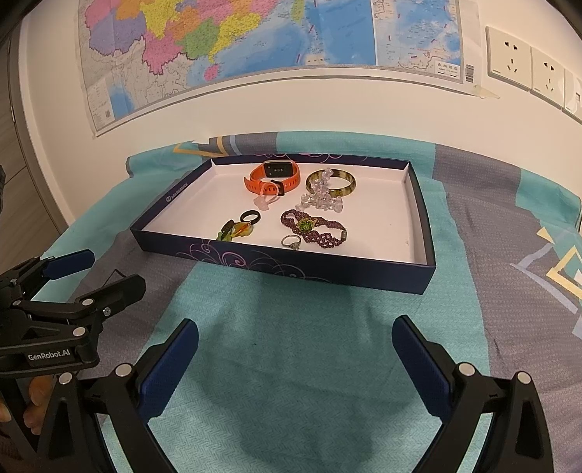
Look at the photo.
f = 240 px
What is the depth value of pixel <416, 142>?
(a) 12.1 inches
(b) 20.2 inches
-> a
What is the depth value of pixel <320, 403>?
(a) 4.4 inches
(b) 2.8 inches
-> a
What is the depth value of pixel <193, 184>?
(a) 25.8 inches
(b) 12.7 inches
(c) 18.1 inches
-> b
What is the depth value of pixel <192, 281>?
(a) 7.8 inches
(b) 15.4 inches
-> a
